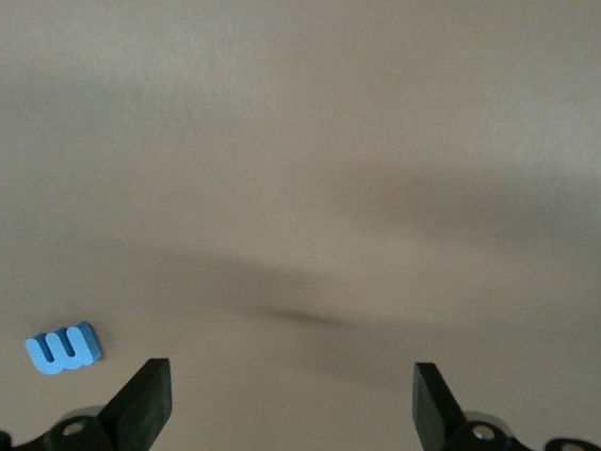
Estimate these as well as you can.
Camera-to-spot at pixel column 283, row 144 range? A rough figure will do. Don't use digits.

two hundred four millimetres

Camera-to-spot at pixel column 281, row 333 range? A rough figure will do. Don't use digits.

two hundred twenty-six millimetres

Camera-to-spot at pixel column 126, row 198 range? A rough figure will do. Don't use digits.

two hundred twenty millimetres

